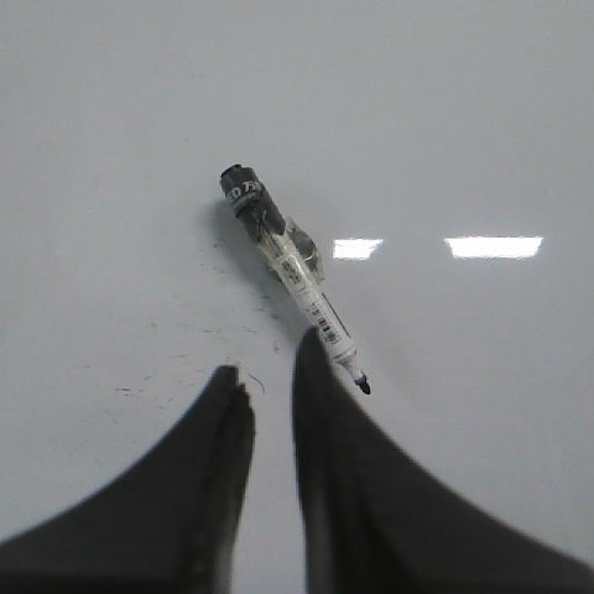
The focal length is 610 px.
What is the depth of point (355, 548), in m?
0.071
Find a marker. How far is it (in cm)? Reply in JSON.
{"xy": [288, 248], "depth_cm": 31.4}
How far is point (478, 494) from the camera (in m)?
0.329
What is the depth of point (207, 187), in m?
0.342
